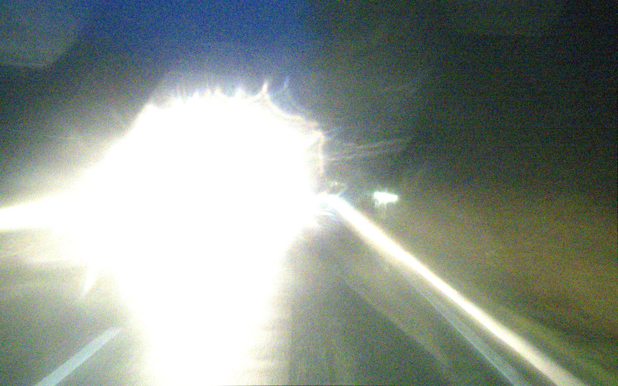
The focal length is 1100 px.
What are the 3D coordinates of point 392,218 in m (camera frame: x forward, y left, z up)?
(34.26, -2.67, -0.90)

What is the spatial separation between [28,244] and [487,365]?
1648 centimetres

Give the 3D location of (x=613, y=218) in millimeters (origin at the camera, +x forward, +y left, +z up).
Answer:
(16444, -4564, -442)

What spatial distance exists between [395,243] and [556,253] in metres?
8.10

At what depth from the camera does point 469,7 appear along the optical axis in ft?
130

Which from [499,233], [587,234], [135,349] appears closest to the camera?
[135,349]

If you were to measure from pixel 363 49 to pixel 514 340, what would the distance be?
46.5 meters

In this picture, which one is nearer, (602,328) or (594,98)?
(602,328)

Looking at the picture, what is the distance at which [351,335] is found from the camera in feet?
37.1

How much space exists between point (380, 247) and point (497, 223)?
8.77 feet

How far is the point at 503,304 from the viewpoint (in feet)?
43.5

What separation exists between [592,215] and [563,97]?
12076 mm

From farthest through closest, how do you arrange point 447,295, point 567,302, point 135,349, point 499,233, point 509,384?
point 499,233 → point 447,295 → point 567,302 → point 135,349 → point 509,384

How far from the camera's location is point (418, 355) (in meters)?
9.91

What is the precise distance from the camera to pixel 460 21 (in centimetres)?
3929

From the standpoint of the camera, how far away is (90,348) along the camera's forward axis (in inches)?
395

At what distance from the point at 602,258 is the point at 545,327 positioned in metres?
4.09

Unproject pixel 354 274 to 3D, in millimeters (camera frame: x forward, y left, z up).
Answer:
(18452, -789, -1417)

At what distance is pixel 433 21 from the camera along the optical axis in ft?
128

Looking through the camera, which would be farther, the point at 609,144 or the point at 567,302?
the point at 609,144

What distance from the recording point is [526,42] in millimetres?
29917

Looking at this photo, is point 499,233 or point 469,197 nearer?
point 499,233

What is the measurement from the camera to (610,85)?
21.0 m
